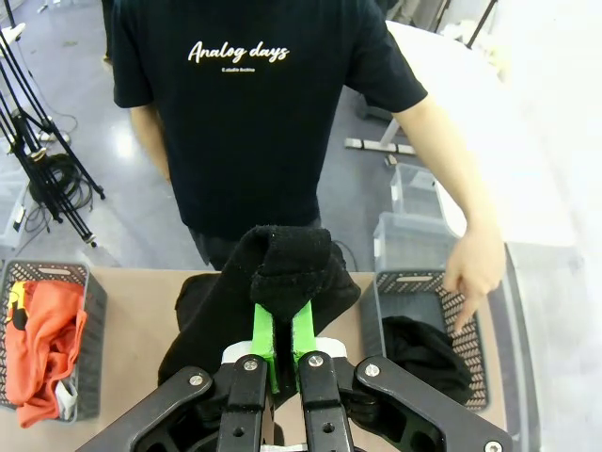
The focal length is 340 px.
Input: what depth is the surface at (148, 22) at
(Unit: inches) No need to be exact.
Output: roughly 15 inches
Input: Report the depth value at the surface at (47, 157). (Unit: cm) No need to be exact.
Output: roughly 174 centimeters
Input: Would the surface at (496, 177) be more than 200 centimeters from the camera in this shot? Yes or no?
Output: no
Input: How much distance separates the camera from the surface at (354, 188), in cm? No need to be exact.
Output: roughly 201 centimeters
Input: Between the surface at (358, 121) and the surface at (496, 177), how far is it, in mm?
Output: roughly 1433 millimeters
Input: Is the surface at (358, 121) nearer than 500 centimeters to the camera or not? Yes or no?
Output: yes
